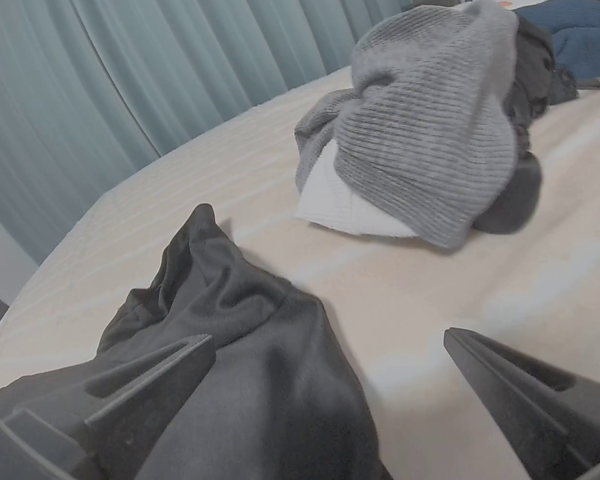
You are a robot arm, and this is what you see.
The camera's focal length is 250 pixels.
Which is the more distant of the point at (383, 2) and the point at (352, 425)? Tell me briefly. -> The point at (383, 2), I'd say.
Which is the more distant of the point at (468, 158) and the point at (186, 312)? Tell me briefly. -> The point at (186, 312), I'd say.
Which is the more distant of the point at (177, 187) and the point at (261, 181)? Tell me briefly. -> The point at (177, 187), I'd say.
